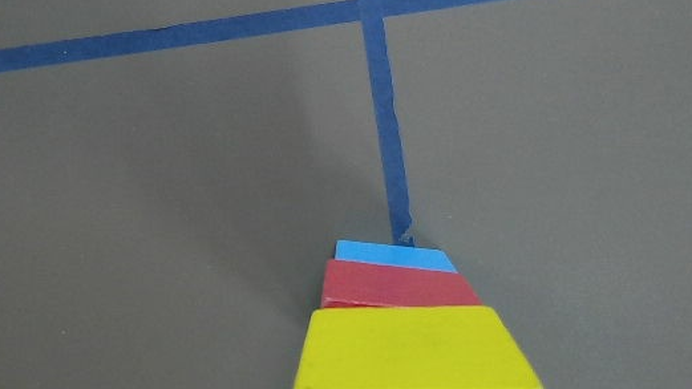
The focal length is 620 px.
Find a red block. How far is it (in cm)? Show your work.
Position in the image: (353, 283)
Edge pixels: (324, 284), (469, 284)
Apparent span = 469 - 324 = 145 px
True span ≈ 5.3 cm
Depth = focal length · true span / apparent span = 620 · 5.3 / 145 = 22.7 cm
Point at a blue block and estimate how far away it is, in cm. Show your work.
Position in the image: (388, 252)
Edge pixels: (336, 249), (451, 261)
Apparent span = √((451 - 336)² + (261 - 249)²) = 116 px
True span ≈ 4.9 cm
Depth = focal length · true span / apparent span = 620 · 4.9 / 116 = 26.2 cm
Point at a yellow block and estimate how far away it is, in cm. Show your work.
Position in the image: (429, 369)
Edge pixels: (299, 369), (531, 369)
Apparent span = 531 - 299 = 232 px
True span ≈ 5.2 cm
Depth = focal length · true span / apparent span = 620 · 5.2 / 232 = 13.9 cm
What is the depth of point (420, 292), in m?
0.213
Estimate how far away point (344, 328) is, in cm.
15.9
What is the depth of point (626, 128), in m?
0.284
